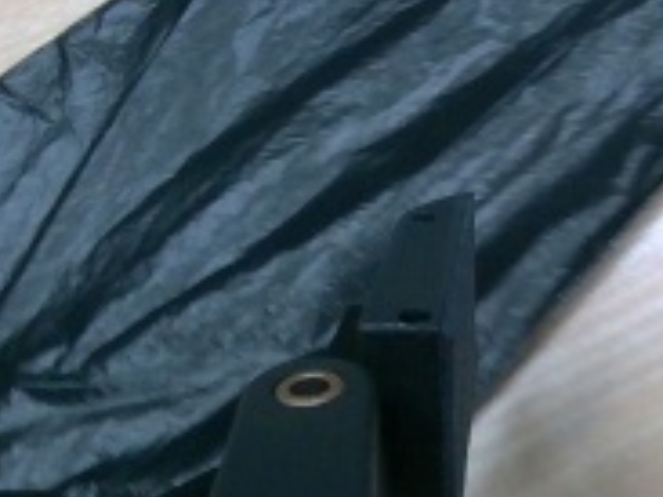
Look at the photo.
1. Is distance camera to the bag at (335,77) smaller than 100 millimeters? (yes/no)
no
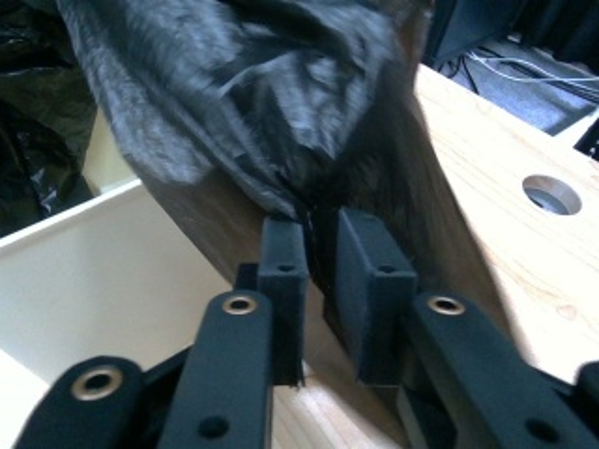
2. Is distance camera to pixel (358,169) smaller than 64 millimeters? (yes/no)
no
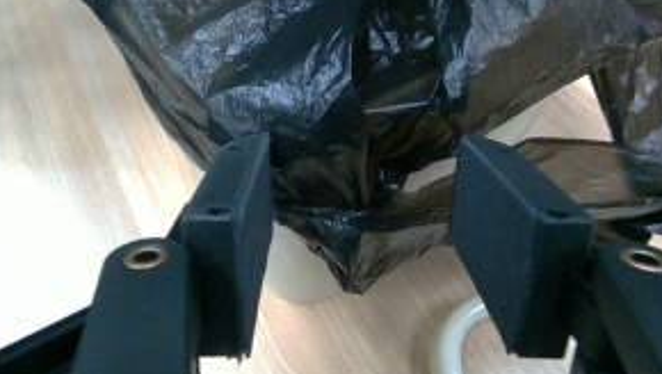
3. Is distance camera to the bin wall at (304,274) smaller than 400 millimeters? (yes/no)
yes
